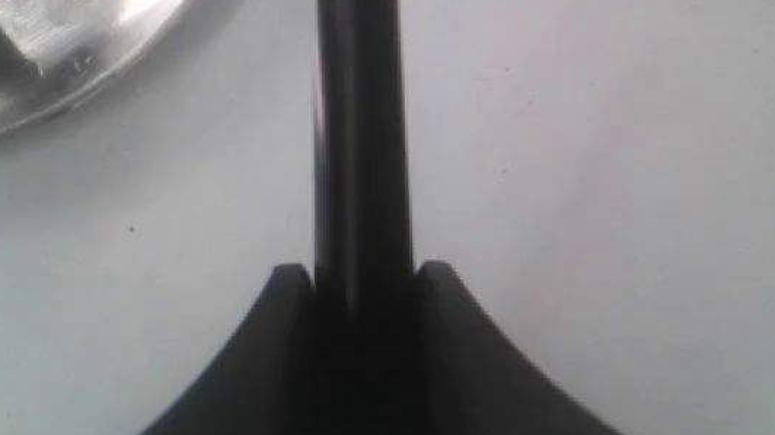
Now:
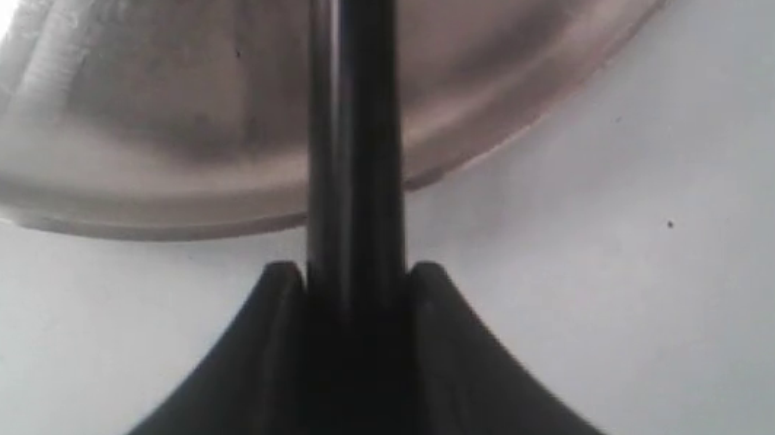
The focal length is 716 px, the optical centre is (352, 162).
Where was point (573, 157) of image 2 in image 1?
[90, 175]
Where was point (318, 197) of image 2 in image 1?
moved
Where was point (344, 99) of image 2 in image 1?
moved
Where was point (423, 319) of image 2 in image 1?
on the gripper
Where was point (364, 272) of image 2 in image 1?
moved
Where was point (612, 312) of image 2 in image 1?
[89, 289]
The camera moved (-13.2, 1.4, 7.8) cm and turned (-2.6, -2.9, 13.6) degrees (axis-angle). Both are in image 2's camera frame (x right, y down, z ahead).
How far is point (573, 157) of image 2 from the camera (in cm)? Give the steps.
Same point in image 1: (90, 175)
Lens distortion: small
With the camera's turn undone = (90, 175) rotated by (2.6, 2.9, -13.6) degrees = (137, 199)
Shift in x = 137 - 573 = -436 px
Pixels from centre = 137 - 352 = -215 px
Depth = (focal length · move right - pixels from centre · move ahead) / shift = (716 · (-13.2) - (-215) · 7.8) / (-436) = (-9451.2 - (-1677)) / (-436) = -7774.2 / (-436) = 17.8 cm
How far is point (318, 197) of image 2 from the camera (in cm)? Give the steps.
Same point in image 1: it moved, so can't triangulate
Depth by eye ≈ 11.6 cm
